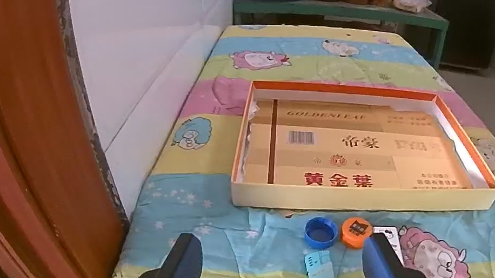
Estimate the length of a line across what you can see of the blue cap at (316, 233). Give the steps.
True size ≈ 3.3 cm
Edge pixels: (304, 233), (339, 233)
Size in pixels = 339 − 304 = 35 px
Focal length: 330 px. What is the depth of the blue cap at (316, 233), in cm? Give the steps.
Depth = focal length × true size / size in pixels = 330 × 3.3 / 35 = 31.1 cm
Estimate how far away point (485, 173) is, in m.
0.350
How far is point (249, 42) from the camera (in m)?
0.740
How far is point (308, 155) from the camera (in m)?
0.395
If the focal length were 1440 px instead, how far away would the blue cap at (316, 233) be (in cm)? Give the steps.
Depth = focal length × true size / size in pixels = 1440 × 3.3 / 35 = 135.8 cm
